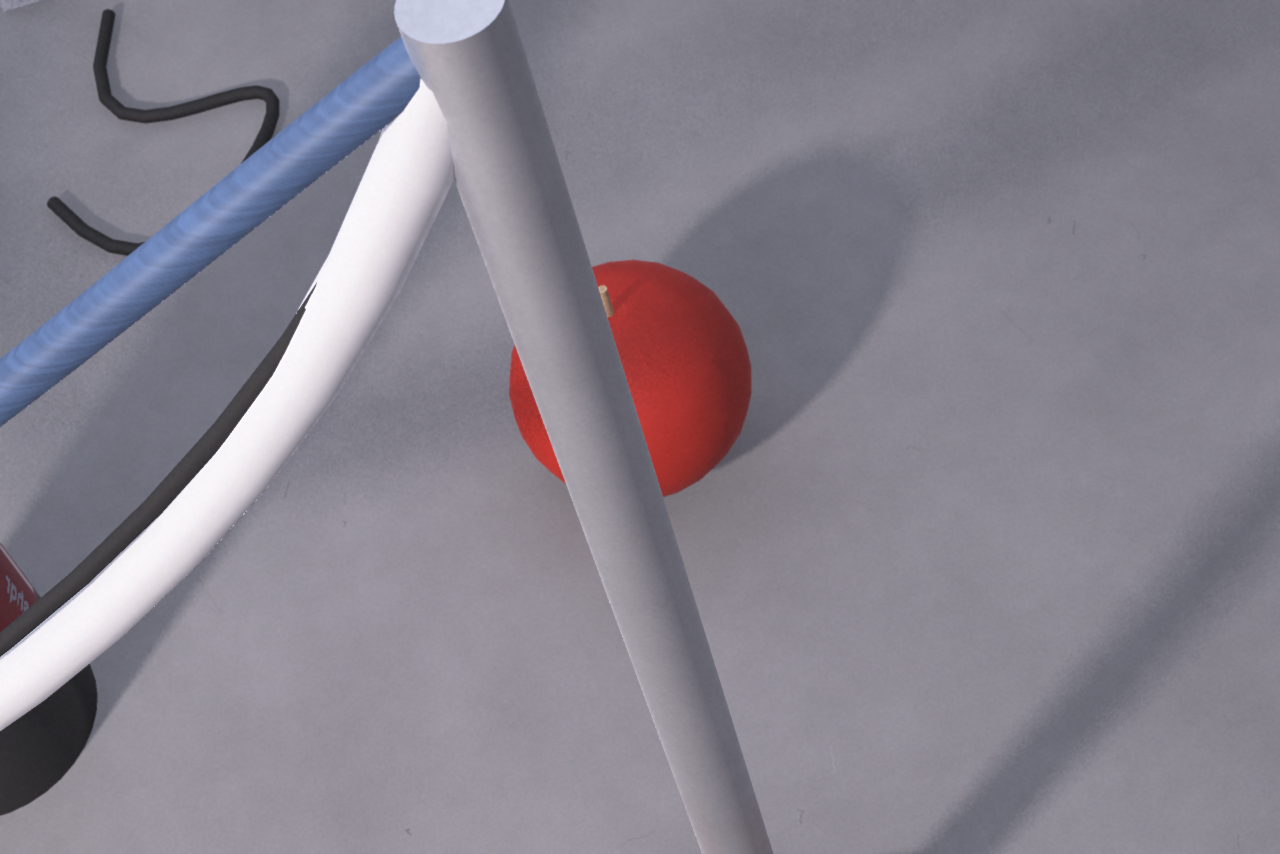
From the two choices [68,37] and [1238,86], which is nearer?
[1238,86]

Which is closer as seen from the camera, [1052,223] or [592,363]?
[592,363]

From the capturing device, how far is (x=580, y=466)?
0.349 meters

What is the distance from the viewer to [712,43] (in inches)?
29.17

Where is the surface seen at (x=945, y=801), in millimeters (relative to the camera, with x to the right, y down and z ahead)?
(75, 92, 579)

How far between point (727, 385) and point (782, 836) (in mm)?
117

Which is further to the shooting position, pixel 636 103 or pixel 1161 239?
pixel 636 103

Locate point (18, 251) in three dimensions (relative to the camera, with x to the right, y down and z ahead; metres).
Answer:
(-0.196, -0.055, 0.743)

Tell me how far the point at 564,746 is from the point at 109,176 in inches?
10.50

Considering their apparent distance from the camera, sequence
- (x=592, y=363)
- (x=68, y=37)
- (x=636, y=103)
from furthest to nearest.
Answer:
(x=68, y=37) > (x=636, y=103) > (x=592, y=363)

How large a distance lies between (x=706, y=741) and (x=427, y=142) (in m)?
0.163

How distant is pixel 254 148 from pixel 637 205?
12.8 centimetres

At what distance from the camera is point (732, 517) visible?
638mm

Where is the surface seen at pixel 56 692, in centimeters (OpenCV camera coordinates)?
(-15.3, 6.9, 61.5)

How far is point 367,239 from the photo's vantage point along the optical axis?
1.005ft

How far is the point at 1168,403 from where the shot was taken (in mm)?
634

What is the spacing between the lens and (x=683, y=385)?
60.4cm

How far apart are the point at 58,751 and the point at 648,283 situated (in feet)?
0.653

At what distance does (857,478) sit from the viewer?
0.638 meters

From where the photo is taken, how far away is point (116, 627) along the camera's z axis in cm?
37.4

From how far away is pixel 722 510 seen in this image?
0.640 meters

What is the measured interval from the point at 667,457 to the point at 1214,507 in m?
0.143

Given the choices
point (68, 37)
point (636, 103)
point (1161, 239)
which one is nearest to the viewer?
point (1161, 239)
